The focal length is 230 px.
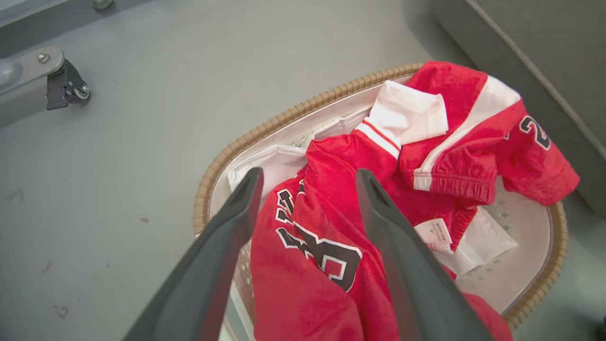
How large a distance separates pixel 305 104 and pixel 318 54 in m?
0.241

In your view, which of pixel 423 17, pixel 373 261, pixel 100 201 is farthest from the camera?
pixel 423 17

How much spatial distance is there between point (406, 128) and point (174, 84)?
0.359 meters

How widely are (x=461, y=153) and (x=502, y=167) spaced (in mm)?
65

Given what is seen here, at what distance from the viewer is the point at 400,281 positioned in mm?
64

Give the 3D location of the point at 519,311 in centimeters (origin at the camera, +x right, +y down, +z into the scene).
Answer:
(16.9, 11.6, 16.8)

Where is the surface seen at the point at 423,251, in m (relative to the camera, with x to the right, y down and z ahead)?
(0.035, 0.026, 0.066)

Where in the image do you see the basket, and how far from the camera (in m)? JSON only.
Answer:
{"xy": [284, 116], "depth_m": 0.206}

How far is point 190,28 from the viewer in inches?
15.93

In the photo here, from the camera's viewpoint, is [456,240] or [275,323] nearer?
[275,323]

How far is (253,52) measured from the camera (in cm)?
39.9

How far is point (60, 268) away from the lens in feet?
0.950

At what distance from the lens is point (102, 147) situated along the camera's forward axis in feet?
1.107

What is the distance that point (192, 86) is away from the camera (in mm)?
374

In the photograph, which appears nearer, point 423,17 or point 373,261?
point 373,261

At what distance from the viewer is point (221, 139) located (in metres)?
0.353

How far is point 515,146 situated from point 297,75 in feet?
1.014

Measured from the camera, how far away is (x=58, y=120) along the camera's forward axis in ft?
1.124
